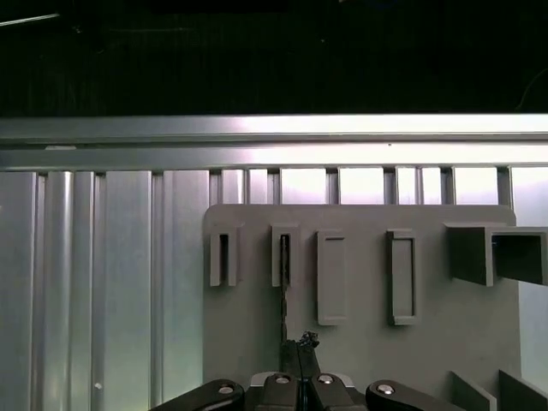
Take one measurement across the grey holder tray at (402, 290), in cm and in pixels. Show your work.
Physical size ≈ 20.6 cm
Opposite edges: (203, 306), (517, 307)
Size in the image = sqrt((517 - 203)^2 + (307 - 306)^2) = 314 px
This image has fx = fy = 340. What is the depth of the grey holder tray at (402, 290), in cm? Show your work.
Depth = focal length * physical size / size in the image = 340 * 20.6 / 314 = 22.3 cm
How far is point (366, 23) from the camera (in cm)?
103.0
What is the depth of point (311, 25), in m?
1.029
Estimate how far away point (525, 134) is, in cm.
23.2
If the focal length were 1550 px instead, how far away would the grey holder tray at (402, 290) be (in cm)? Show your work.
Depth = focal length * physical size / size in the image = 1550 * 20.6 / 314 = 101.7 cm
